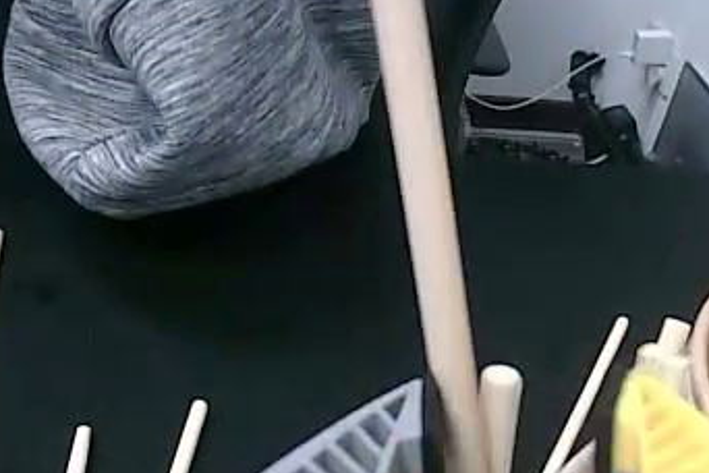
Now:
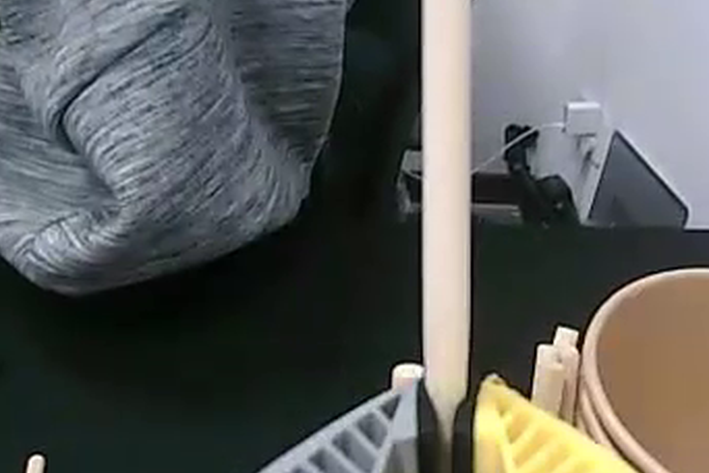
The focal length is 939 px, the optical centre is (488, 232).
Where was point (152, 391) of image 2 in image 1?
[202, 321]
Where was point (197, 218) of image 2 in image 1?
[248, 142]
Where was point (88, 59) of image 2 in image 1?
out of view
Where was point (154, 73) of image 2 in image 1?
out of view
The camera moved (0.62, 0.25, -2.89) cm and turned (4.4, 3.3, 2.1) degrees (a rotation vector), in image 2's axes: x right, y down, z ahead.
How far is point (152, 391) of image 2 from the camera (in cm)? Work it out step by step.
Match in image 1: (202, 321)
Lens distortion: small
Corrected for the turn = (202, 321) rotated by (-4.4, -3.3, -2.1) degrees = (143, 409)
Shift in y = 409 - 391 = 18 px
Pixels from centre = 409 - 232 = 177 px
Depth = (focal length * move down - pixels from centre * move ahead) / shift = (939 * 0.25 - 177 * (-2.89)) / 18 = (234.75 - (-511.53)) / 18 = 746.28 / 18 = 41.5 cm
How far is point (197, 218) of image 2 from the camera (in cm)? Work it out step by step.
Match in image 1: (248, 142)
Lens distortion: small
Corrected for the turn = (248, 142) rotated by (-4.4, -3.3, -2.1) degrees = (189, 223)
Shift in x = 189 - 197 = -8 px, too small to triangulate
Depth by eye: about 40.6 cm
